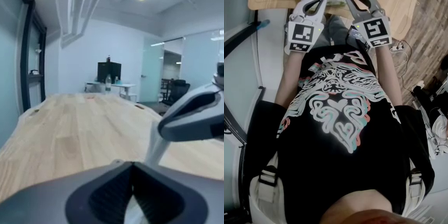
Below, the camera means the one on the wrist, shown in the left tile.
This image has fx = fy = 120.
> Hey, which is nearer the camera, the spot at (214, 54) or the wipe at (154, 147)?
the wipe at (154, 147)
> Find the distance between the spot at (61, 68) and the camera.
roughly 299 centimetres
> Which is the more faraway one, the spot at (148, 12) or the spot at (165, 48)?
the spot at (165, 48)
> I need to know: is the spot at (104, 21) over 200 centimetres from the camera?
yes
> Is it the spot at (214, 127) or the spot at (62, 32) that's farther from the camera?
the spot at (62, 32)
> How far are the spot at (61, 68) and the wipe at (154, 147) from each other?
roughly 339 centimetres
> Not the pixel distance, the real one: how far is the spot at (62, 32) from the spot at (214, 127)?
roughly 344 centimetres
